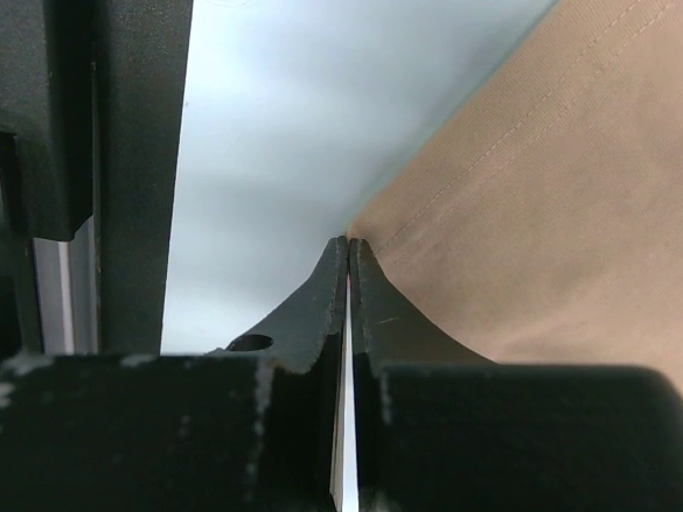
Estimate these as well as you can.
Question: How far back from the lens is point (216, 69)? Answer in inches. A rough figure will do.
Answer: About 5 inches

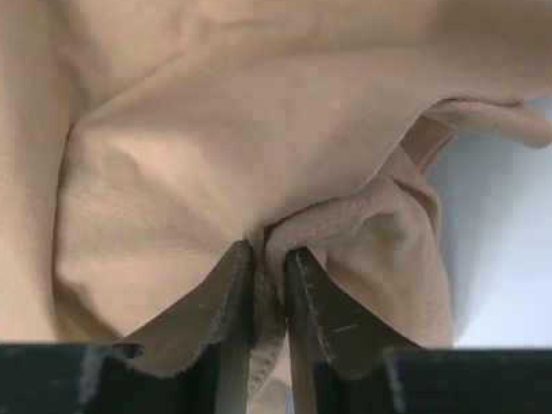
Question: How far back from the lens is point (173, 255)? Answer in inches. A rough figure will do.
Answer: About 7 inches

